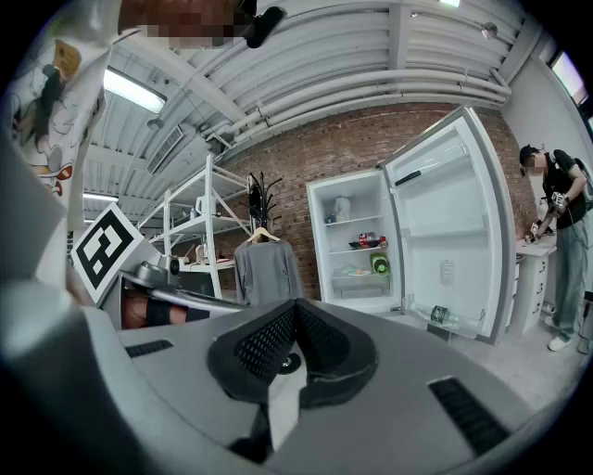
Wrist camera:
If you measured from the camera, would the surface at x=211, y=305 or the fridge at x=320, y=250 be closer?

It looks like the surface at x=211, y=305 is nearer.

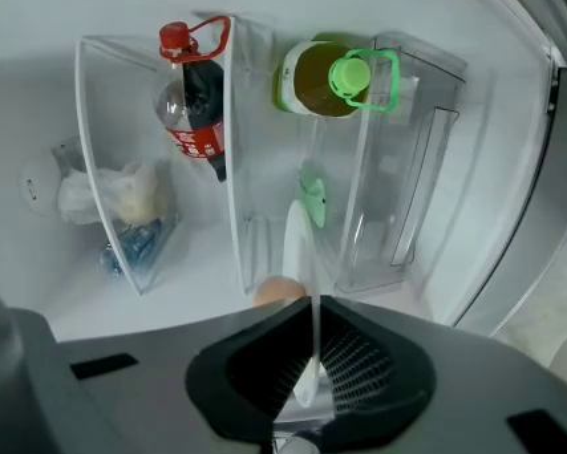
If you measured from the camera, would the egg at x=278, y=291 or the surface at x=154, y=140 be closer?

It looks like the egg at x=278, y=291 is nearer.

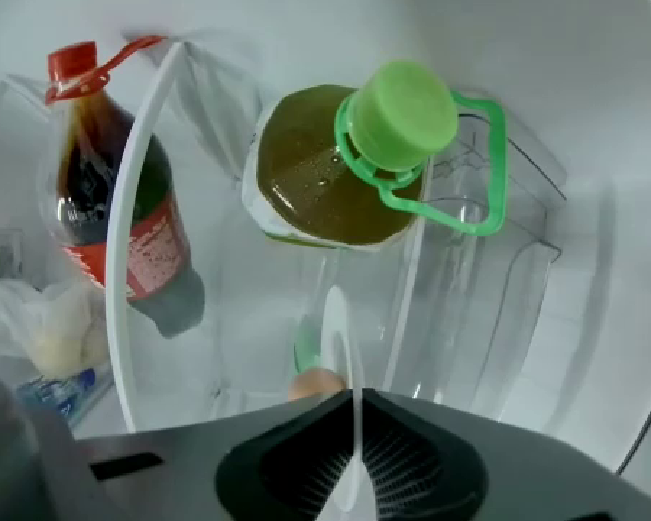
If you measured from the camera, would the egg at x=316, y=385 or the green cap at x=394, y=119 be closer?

It looks like the green cap is nearer.

